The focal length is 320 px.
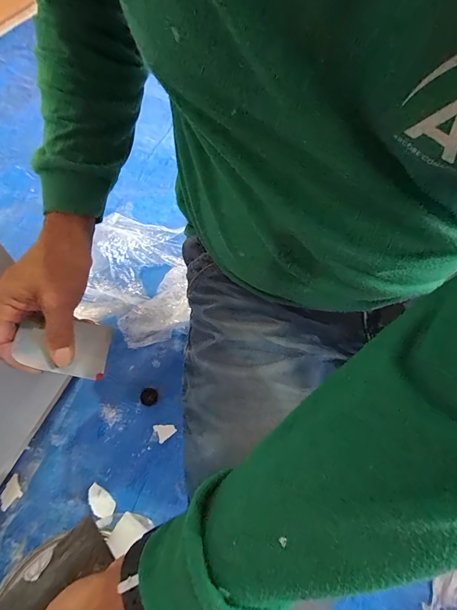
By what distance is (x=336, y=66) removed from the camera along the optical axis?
15.5 cm

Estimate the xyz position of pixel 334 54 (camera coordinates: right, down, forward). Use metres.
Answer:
(0.051, -0.120, 0.153)

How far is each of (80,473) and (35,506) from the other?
0.075 m

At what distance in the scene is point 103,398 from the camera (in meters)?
0.606

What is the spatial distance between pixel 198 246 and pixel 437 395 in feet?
0.985

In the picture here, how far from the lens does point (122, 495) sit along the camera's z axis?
539 mm

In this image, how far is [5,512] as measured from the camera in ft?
1.669

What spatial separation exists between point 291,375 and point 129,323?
0.440 m

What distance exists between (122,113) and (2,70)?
3.964 feet

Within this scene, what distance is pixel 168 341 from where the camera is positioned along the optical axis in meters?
0.657

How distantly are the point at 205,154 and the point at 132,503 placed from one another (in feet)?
1.811

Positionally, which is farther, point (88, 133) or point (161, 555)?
point (88, 133)

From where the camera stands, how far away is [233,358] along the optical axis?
12.50 inches

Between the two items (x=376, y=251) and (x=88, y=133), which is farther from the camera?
(x=88, y=133)

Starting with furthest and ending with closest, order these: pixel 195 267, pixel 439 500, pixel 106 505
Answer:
pixel 106 505 → pixel 195 267 → pixel 439 500

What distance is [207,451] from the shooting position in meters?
0.304

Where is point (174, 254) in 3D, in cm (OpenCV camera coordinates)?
(-13.1, -12.2, 76.9)

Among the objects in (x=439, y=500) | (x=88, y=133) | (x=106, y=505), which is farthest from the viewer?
(x=106, y=505)

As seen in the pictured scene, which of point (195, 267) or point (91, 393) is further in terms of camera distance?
point (91, 393)

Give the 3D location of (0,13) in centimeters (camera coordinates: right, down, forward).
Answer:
(-87.0, -111.3, 121.8)

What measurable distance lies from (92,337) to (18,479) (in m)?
0.370

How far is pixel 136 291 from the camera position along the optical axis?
2.369ft

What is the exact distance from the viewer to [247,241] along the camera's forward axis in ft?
0.834
